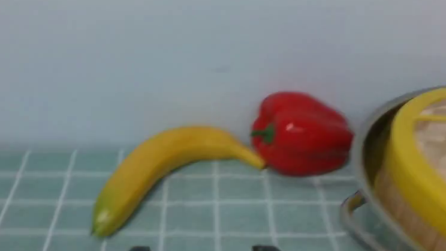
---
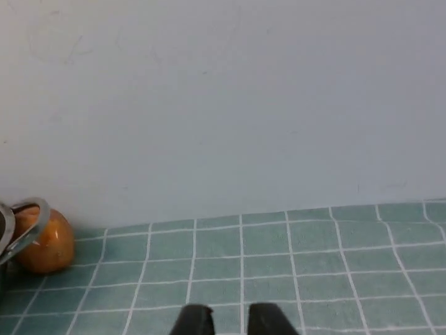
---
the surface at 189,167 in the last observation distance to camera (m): 0.572
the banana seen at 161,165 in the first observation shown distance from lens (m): 0.445
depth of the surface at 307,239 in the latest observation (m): 0.538
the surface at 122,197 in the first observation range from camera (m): 0.407
